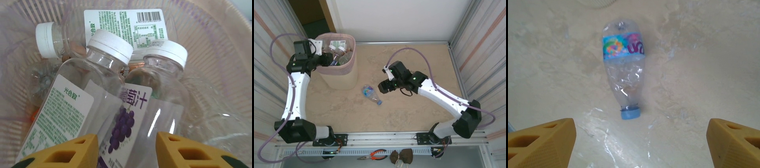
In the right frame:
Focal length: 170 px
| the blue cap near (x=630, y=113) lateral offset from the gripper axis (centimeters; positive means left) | 1.7 |
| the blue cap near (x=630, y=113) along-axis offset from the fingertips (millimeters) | 129 |
